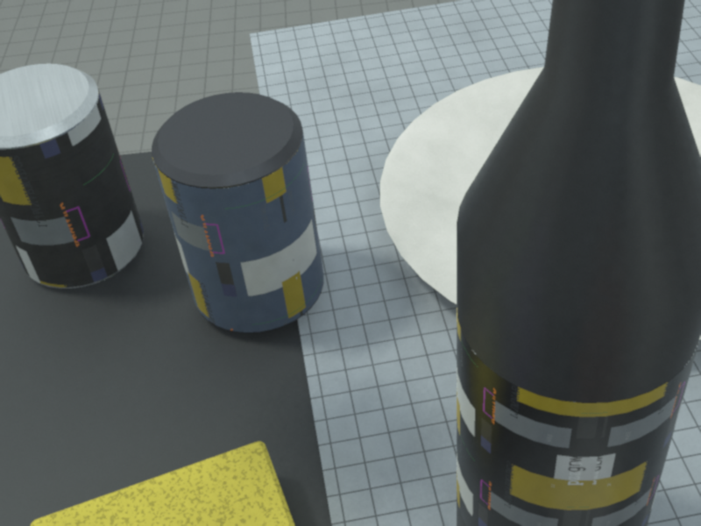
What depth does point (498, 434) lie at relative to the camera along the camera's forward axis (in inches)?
11.73

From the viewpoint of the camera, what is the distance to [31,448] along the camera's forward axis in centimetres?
46.0

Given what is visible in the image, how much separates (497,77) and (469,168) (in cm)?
8.3

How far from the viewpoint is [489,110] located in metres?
0.603

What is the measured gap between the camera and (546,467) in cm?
29.5

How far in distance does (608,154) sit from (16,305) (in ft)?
1.319

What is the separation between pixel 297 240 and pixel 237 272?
34mm

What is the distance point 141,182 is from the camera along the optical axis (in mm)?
604

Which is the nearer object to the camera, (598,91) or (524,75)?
(598,91)

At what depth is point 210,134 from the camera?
44.5 centimetres

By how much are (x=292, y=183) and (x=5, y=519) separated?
20.7 cm

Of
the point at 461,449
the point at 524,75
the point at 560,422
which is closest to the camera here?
the point at 560,422

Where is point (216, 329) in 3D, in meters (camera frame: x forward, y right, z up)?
(0.507, -0.073, -0.036)

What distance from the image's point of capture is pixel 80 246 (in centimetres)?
51.3

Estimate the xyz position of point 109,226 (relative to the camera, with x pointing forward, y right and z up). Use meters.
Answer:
(0.518, -0.136, 0.020)

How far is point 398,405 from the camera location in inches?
18.01

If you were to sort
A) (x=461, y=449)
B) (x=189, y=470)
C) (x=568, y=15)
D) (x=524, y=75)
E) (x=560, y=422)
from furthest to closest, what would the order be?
(x=524, y=75), (x=189, y=470), (x=461, y=449), (x=560, y=422), (x=568, y=15)

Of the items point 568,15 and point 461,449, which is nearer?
point 568,15

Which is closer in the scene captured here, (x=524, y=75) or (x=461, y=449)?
(x=461, y=449)

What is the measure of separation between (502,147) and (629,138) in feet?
0.124

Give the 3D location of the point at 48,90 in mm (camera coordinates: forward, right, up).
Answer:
(489, -160, 91)

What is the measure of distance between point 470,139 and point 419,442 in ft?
0.738

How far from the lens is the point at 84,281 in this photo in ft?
1.742
